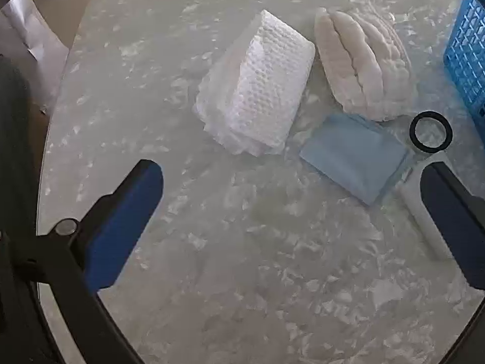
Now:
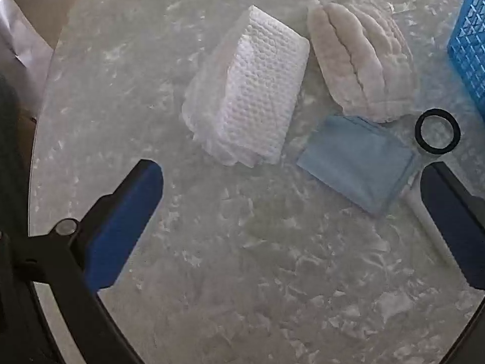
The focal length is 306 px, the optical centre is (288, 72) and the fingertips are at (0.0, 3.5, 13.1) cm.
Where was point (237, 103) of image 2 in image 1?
[248, 97]
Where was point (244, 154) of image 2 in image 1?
[252, 144]
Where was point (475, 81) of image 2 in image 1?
[467, 87]
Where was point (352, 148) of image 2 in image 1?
[351, 143]
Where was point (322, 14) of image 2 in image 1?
[327, 21]
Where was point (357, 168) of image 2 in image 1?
[355, 162]
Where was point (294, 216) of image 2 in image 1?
[294, 204]
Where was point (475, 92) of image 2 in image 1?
[467, 97]
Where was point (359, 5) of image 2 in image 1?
[362, 14]
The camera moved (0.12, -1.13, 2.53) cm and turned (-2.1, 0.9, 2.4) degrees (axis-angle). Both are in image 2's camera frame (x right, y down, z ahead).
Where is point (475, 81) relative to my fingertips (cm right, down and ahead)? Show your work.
In image 1: (467, 87)
Lens distortion: too large to triangulate
Depth by eye ≈ 25.7 cm
Right of the camera ≈ 18.1 cm
Down from the camera ≈ 0.9 cm
Offset = (right, down, depth) − fingertips = (18.1, 0.9, 25.7) − (0.0, 3.5, 13.1) = (18.1, -2.6, 12.6) cm
Between the fingers? no
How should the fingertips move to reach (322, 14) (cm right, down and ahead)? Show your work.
In image 1: (327, 21)
Lens distortion: small
Corrected for the turn = (327, 21) rotated by (2.1, -0.9, -2.4) degrees = (320, 8)
Disparity in y = 8 − 14 = -6 px, too small to triangulate
Depth by eye ≈ 31.5 cm
Right of the camera = (x − centre x) × depth / focal length = (322 − 288) × 31.5 / 306 = 3.5 cm
Down from the camera = (y − centre y) × depth / focal length = (14 − 72) × 31.5 / 306 = -6.0 cm
Offset = (right, down, depth) − fingertips = (3.5, -6.0, 31.5) − (0.0, 3.5, 13.1) = (3.5, -9.5, 18.4) cm
Between the fingers? no
